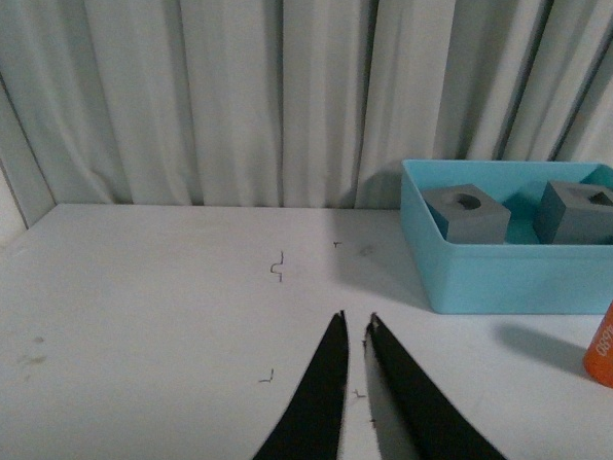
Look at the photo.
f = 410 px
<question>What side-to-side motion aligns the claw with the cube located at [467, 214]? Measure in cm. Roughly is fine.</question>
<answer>right: 18 cm</answer>
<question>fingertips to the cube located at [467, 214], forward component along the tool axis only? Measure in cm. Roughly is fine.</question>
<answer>approx. 37 cm</answer>
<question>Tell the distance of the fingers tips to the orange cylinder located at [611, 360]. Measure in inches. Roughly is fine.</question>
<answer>approx. 16 in</answer>
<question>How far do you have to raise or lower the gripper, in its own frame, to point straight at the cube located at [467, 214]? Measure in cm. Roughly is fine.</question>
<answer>down: 16 cm</answer>
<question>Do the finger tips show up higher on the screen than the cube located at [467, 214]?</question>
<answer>no</answer>
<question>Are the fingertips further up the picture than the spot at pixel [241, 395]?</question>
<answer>yes</answer>
